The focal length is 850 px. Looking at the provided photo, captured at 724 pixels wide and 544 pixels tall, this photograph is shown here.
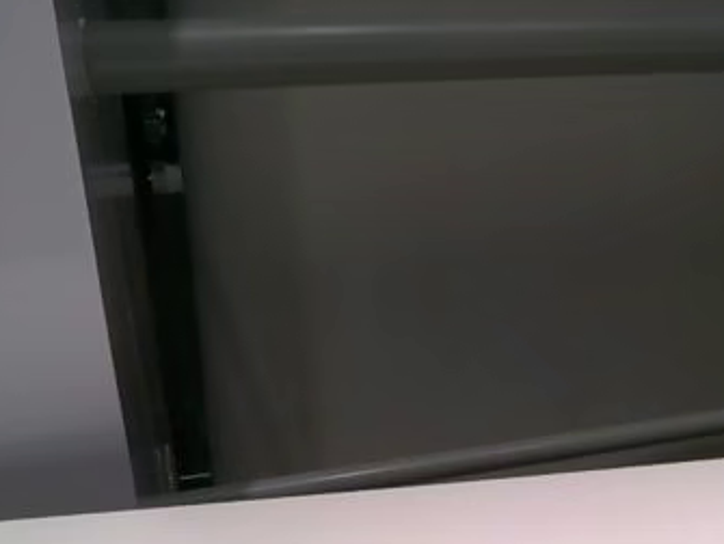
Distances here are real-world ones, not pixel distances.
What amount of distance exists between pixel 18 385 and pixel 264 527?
0.169 meters

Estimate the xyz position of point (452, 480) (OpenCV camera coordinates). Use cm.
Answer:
(8.1, 18.5, 73.5)

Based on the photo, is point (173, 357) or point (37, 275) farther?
point (173, 357)

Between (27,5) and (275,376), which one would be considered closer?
(27,5)

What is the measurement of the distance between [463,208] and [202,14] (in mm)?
311

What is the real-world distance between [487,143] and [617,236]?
186 millimetres

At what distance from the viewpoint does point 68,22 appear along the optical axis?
501 mm

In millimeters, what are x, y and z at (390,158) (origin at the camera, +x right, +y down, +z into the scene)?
(29, -111, 863)

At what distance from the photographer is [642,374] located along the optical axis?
97.8cm

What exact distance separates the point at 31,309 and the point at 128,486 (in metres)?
0.119

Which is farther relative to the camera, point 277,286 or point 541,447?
point 277,286

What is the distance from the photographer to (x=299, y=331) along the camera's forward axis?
888mm

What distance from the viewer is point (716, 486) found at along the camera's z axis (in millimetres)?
423

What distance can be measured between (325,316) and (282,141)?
18.1cm

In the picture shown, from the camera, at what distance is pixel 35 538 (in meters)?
0.420

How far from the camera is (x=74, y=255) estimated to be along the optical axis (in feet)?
1.547

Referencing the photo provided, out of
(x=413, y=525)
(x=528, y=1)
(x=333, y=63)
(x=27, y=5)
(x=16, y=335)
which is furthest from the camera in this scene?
(x=528, y=1)

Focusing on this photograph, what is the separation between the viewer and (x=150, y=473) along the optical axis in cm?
63.3

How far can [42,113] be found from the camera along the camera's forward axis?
17.84 inches

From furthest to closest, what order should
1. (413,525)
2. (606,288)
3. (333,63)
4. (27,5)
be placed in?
(606,288), (333,63), (27,5), (413,525)

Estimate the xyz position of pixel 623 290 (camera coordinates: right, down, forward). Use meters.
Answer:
(0.298, 0.021, 0.946)

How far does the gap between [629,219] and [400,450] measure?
0.363 m

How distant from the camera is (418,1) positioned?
83.8 cm
